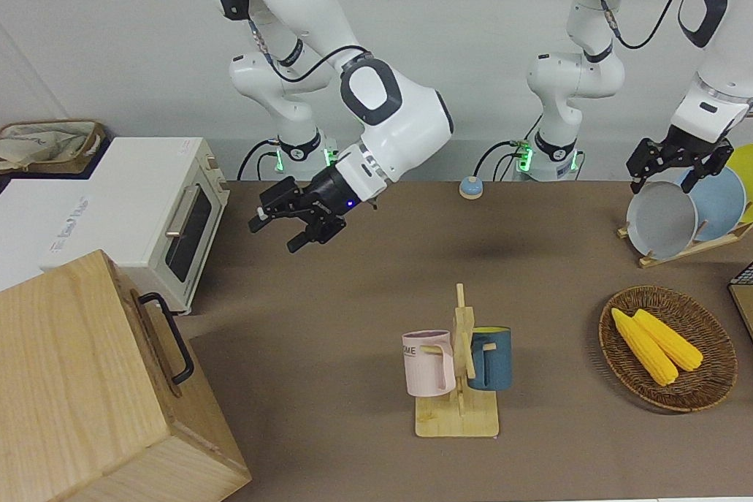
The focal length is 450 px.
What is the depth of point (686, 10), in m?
0.63
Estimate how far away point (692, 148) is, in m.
0.67
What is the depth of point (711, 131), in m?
0.59
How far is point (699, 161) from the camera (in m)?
0.71
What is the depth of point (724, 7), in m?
0.56
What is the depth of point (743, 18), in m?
0.53
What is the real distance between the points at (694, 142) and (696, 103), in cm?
7.6
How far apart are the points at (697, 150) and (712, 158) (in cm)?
9.4
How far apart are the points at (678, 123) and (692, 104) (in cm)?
2.9
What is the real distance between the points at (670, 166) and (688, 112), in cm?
14.5
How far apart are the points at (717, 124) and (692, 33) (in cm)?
13.2
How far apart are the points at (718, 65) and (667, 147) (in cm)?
13.9
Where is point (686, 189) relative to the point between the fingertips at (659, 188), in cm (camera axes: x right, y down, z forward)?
4.4, 0.2, -0.6
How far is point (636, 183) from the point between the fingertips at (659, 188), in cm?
5.8
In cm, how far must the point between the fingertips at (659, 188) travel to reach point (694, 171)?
5.9
